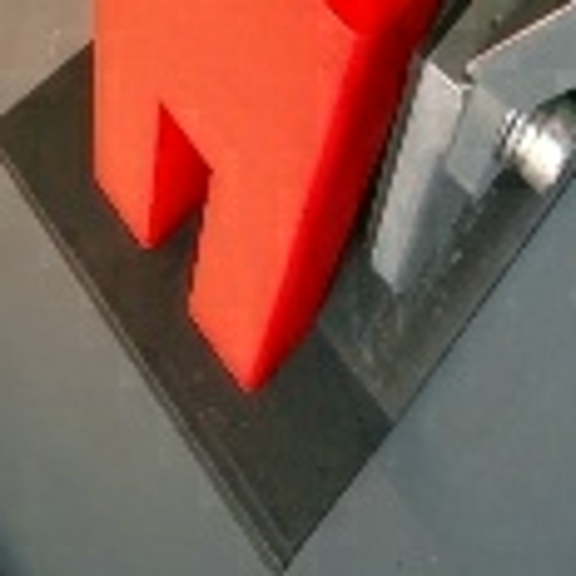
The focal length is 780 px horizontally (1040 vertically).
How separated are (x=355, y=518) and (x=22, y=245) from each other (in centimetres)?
13.0

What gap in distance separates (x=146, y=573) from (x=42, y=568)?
47 millimetres

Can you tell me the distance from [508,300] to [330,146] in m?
0.08

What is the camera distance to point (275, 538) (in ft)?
0.62

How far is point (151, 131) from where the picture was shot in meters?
0.17

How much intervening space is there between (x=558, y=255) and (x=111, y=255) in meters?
0.11

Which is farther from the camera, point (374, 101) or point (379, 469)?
point (379, 469)

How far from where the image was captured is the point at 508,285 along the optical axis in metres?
0.19

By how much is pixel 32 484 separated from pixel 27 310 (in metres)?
0.05

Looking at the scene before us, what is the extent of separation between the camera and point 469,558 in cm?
20.6

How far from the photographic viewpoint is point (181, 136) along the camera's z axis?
0.596 ft

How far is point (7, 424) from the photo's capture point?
0.898ft

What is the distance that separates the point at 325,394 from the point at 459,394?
0.03 meters

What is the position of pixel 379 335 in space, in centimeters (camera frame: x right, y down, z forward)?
(2.2, 0.8, 20.0)

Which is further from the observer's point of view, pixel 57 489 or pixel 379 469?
pixel 57 489

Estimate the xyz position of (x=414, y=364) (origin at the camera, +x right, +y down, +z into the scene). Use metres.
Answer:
(0.030, 0.014, 0.198)

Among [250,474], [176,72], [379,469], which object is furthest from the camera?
[379,469]

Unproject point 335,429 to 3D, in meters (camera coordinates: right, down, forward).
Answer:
(0.011, 0.026, 0.199)

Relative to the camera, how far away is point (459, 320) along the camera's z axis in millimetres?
191

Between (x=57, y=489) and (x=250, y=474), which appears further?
(x=57, y=489)

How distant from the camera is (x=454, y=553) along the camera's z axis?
207mm

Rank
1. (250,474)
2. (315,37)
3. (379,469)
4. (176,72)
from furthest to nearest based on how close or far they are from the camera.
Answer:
(379,469), (250,474), (176,72), (315,37)

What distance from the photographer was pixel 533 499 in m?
0.20
